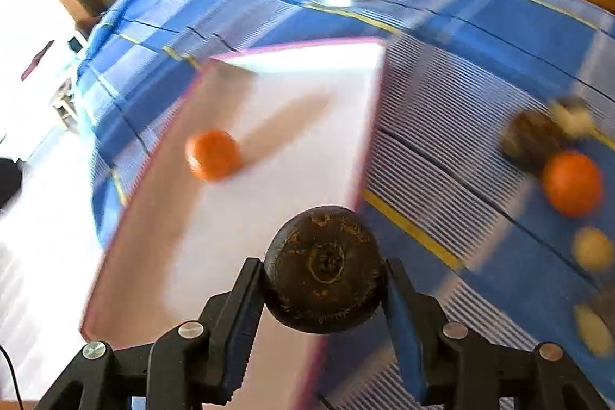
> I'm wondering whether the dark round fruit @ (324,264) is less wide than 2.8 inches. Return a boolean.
true
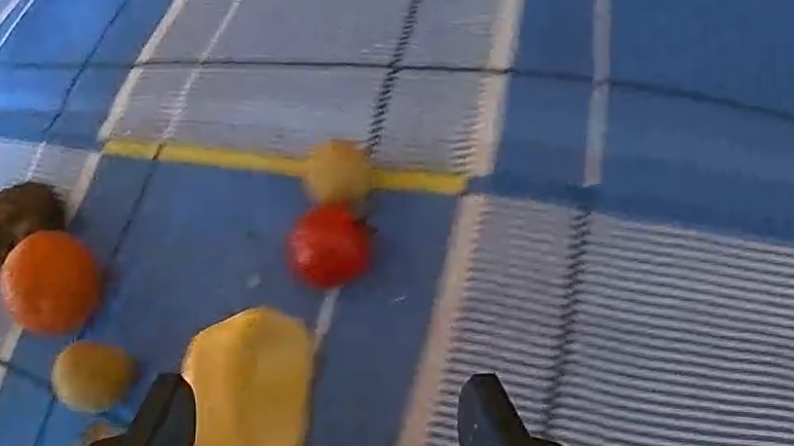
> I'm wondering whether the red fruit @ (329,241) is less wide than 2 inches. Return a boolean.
true
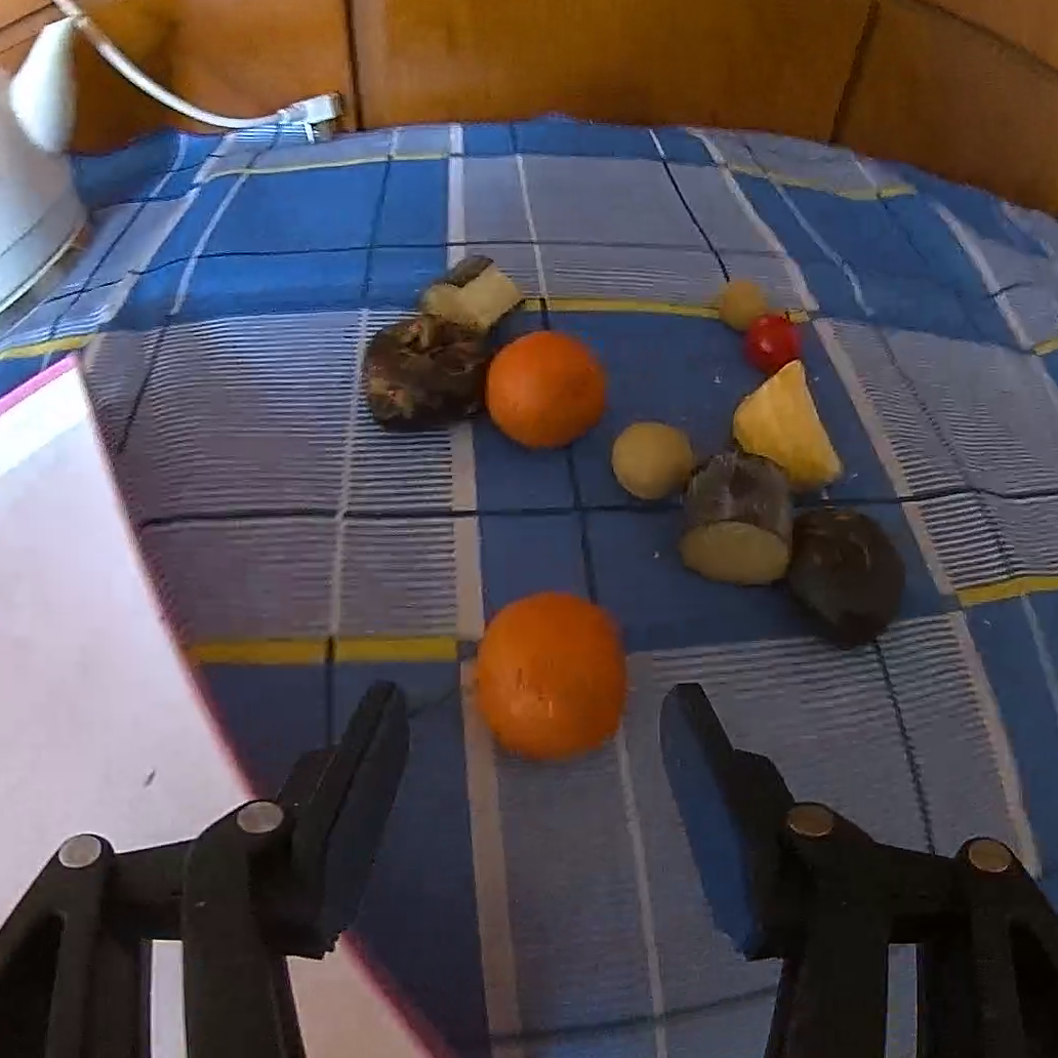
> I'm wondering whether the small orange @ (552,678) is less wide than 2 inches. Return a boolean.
true
